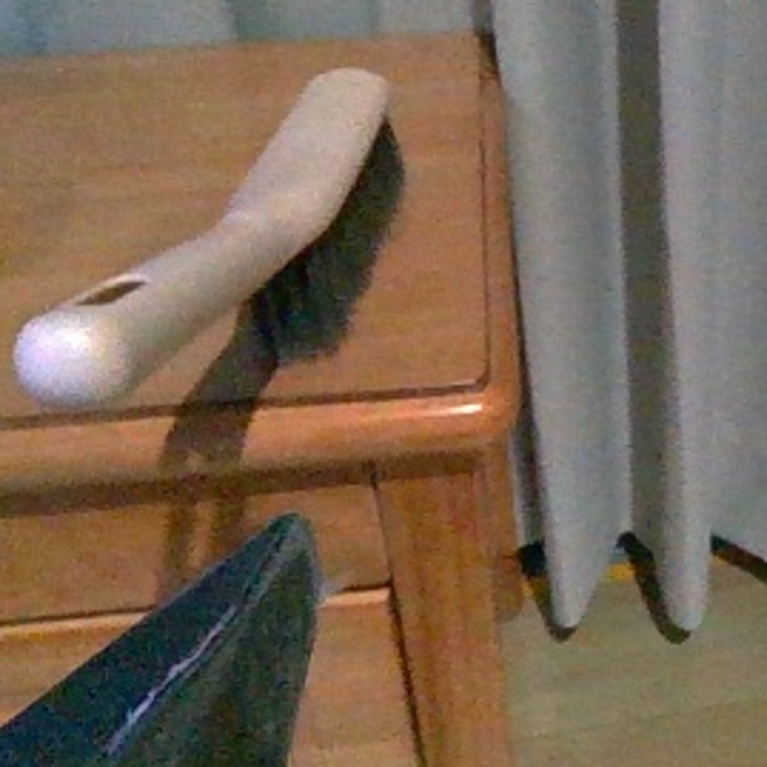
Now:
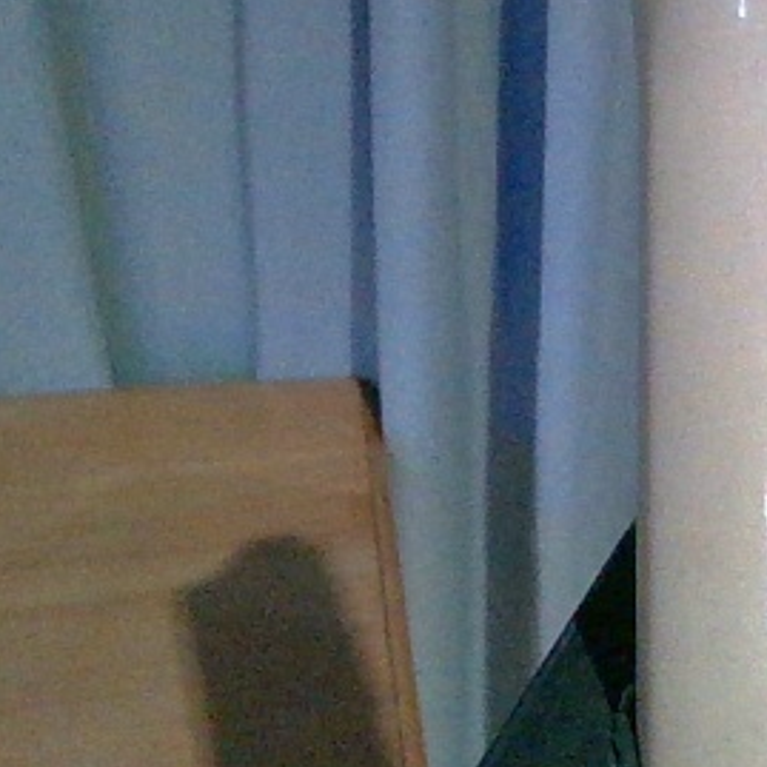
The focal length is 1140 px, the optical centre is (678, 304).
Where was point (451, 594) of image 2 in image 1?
[583, 266]
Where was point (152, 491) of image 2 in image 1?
[267, 120]
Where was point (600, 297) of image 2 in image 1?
out of view
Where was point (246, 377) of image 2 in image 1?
[369, 37]
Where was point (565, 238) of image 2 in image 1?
out of view
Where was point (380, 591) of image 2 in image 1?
[481, 193]
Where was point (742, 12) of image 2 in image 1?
out of view
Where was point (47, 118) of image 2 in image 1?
out of view
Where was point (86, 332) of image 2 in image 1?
out of view
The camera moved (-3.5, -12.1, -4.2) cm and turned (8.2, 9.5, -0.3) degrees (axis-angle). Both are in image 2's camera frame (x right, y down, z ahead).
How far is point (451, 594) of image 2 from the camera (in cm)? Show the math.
In image 1: (583, 266)
Lens distortion: small
Corrected for the turn = (583, 266) rotated by (-8.2, -9.5, 0.3) degrees = (387, 430)
Parallax in y = 430 - 594 = -164 px
Pixels from centre = 430 - 304 = 126 px
Depth = (focal length * move down - pixels from centre * move ahead) / parallax = (1140 * (-12.1) - 126 * (-4.2)) / (-164) = (-13794 - (-529.2)) / (-164) = -13264.8 / (-164) = 80.9 cm
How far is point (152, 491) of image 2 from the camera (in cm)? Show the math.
In image 1: (267, 120)
Lens distortion: small
Corrected for the turn = (267, 120) rotated by (-8.2, -9.5, 0.3) degrees = (45, 274)
Parallax in y = 274 - 491 = -217 px
Pixels from centre = 274 - 304 = -30 px
Depth = (focal length * move down - pixels from centre * move ahead) / parallax = (1140 * (-12.1) - (-30) * (-4.2)) / (-217) = (-13794 - 126) / (-217) = -13920 / (-217) = 64.1 cm
